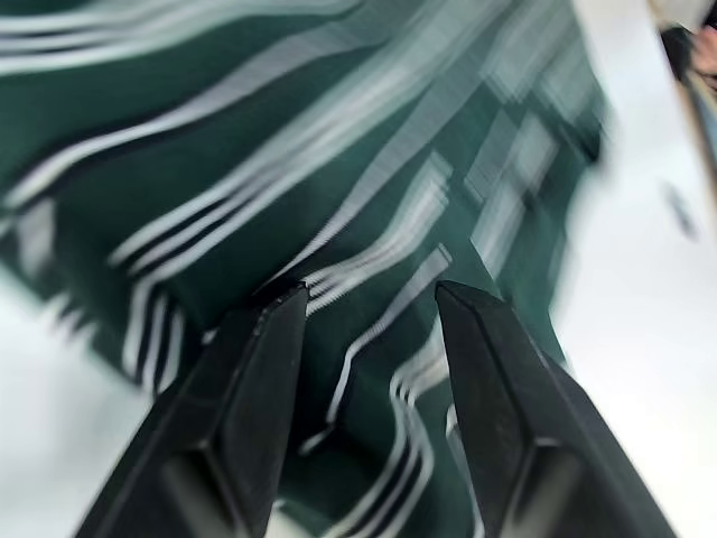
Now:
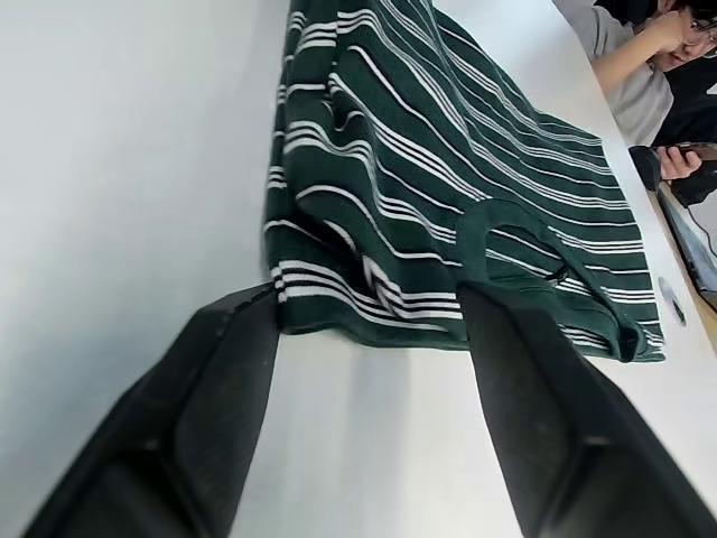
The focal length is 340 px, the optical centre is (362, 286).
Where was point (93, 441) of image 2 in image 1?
on the gripper
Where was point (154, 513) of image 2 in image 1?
on the gripper
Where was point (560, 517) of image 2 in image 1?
on the gripper
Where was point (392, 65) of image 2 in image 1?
out of view
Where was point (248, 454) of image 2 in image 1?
on the gripper
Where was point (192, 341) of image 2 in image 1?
on the gripper
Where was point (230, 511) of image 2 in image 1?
on the gripper
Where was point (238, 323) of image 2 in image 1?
on the gripper
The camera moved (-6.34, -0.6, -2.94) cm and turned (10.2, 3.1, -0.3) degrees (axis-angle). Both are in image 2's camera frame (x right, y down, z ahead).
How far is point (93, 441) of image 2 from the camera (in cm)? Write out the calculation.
In image 1: it moves with the camera, so can't triangulate
Estimated depth ~ 5.1 cm
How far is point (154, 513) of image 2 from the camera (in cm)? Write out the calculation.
In image 1: it moves with the camera, so can't triangulate
Estimated depth ~ 5.4 cm
